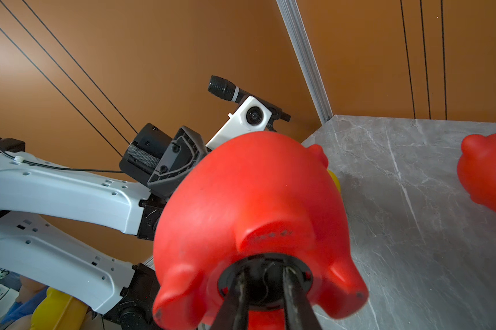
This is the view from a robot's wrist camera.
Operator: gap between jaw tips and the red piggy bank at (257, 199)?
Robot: 4.3 cm
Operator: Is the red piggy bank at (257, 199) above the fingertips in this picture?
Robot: yes
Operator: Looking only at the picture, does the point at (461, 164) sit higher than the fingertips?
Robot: yes
